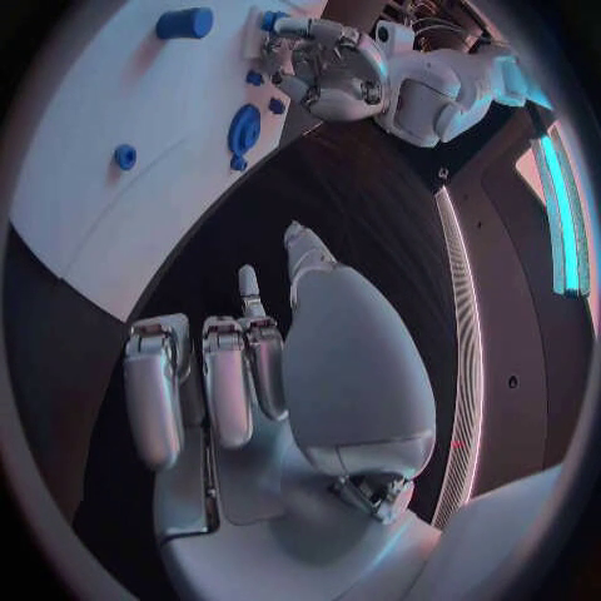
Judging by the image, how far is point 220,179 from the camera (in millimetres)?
212

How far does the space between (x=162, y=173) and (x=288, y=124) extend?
0.310m

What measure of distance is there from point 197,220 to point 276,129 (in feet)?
0.699

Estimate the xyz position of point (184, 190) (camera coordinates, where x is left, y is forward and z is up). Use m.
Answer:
(0.129, 0.154, 0.101)

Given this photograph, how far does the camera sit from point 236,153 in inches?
7.53

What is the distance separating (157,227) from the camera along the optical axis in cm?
13.9

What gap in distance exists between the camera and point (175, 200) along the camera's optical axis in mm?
149

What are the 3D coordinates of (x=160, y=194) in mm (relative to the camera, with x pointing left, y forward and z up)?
(134, 122, 83)

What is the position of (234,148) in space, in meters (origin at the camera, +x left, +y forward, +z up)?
(0.082, 0.182, 0.162)

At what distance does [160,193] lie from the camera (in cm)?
12.1

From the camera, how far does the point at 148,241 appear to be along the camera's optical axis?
0.134 meters

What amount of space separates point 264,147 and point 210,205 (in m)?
0.148

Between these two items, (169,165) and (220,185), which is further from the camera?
(220,185)

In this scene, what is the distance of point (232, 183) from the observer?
249 mm

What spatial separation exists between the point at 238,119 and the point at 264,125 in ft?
0.309

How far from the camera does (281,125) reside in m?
0.274

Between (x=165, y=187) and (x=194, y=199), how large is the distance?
0.059 metres

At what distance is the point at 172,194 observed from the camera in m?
0.138

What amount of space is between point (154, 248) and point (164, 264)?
0.132ft
